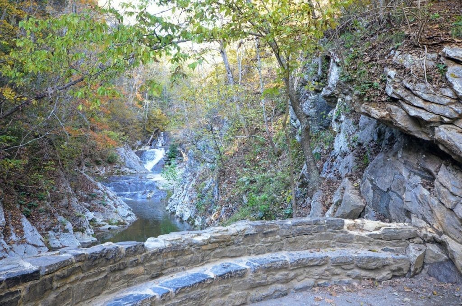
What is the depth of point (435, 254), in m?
4.266
